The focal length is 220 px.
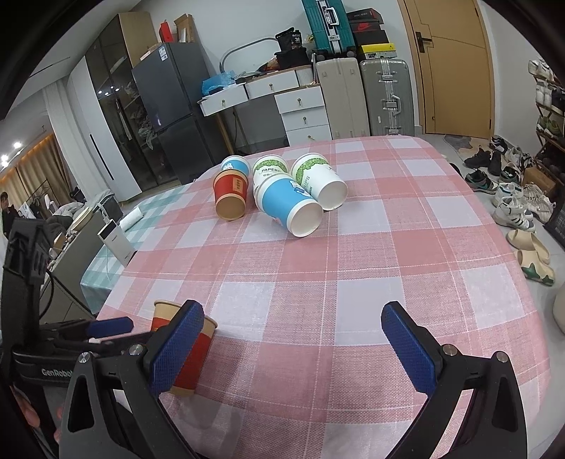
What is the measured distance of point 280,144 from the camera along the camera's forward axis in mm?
2357

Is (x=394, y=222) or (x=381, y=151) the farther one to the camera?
(x=381, y=151)

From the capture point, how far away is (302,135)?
1786 millimetres

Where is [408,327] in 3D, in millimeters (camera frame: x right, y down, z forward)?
(54, 38, 83)

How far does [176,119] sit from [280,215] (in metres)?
2.50

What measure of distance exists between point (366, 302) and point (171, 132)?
2.76m

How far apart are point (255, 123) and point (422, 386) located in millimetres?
2695

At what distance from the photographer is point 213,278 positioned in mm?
305

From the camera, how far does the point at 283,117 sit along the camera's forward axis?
1.70m

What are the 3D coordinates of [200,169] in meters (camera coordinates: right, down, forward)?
(-1.079, -0.874, 2.330)

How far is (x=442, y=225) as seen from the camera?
0.26 m

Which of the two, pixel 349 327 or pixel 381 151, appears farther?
pixel 381 151

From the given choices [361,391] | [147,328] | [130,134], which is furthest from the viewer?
[130,134]

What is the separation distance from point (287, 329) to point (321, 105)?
71.52 inches

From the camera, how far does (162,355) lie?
67 millimetres

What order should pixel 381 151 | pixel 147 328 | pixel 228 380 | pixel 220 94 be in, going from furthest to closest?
pixel 220 94 > pixel 381 151 > pixel 147 328 > pixel 228 380

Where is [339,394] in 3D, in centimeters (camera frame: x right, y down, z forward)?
(4.4, 13.4, 15.4)

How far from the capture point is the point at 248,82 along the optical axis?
1529 millimetres

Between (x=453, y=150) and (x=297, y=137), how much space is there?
1.62 meters

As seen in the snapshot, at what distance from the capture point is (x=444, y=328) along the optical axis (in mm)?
163

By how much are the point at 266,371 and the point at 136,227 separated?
2.905ft

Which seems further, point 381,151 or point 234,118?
point 234,118

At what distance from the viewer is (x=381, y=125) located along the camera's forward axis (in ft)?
4.81
